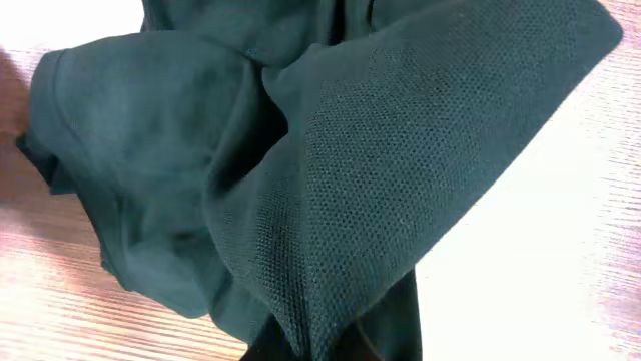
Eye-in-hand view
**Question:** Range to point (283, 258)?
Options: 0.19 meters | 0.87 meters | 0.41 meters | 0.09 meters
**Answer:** 0.09 meters

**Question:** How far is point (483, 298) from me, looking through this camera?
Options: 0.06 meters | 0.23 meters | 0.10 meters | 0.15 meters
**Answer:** 0.23 meters

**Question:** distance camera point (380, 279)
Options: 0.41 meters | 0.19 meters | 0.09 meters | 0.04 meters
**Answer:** 0.09 meters

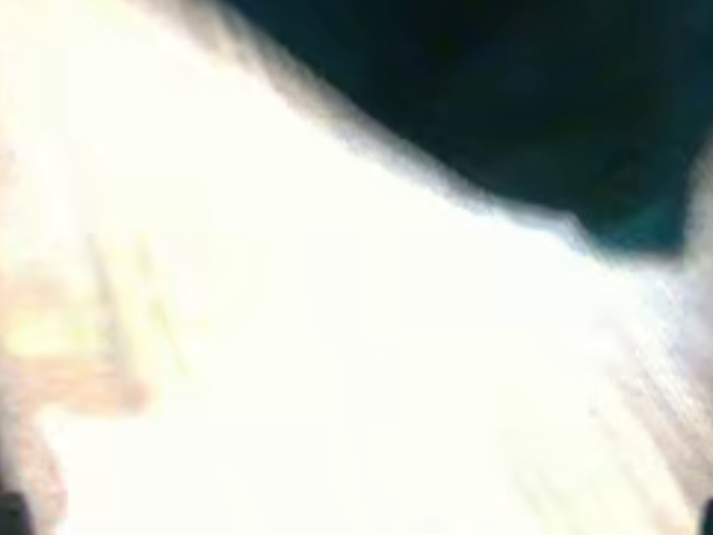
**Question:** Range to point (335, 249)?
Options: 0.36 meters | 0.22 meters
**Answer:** 0.36 meters

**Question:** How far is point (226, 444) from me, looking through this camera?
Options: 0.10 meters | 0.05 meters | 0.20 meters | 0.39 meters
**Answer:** 0.39 meters

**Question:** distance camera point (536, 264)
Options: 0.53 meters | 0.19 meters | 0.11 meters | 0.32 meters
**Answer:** 0.32 meters

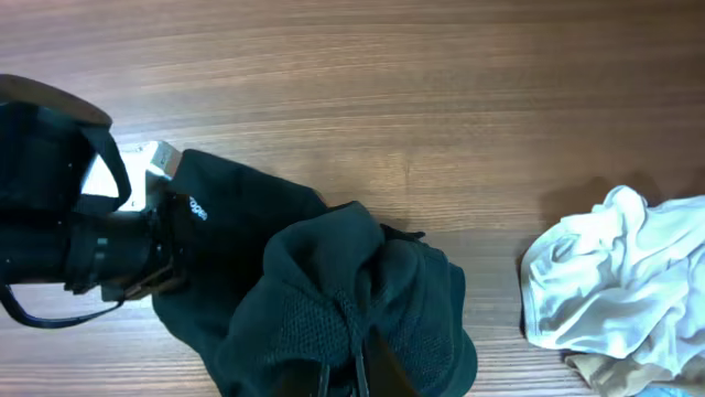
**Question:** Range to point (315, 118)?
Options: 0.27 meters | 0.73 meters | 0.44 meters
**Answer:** 0.44 meters

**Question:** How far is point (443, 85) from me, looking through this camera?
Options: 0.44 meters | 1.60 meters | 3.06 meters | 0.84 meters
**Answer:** 0.44 meters

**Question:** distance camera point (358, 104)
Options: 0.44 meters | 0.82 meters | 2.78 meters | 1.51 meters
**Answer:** 0.44 meters

